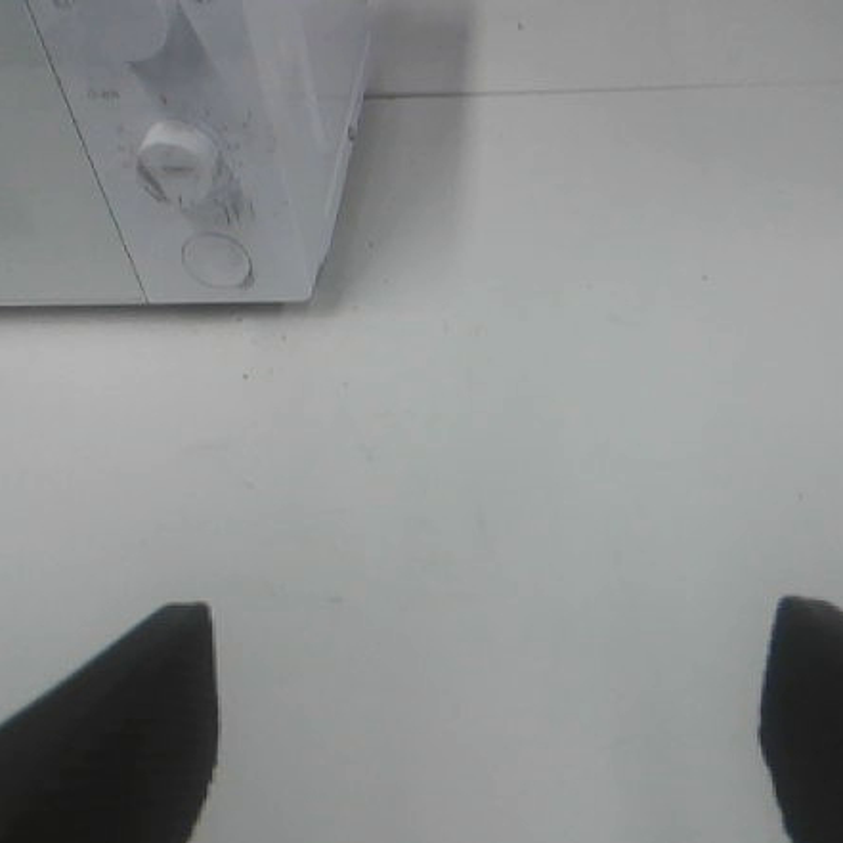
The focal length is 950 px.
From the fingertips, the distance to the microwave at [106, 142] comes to 17 in.
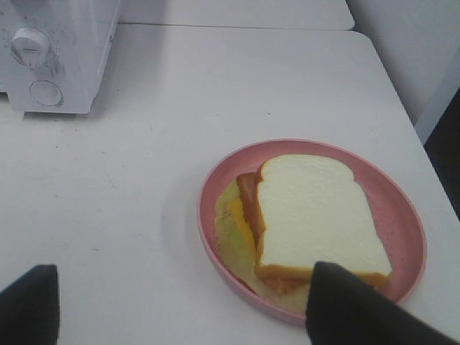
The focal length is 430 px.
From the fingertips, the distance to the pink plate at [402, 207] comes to 15 in.
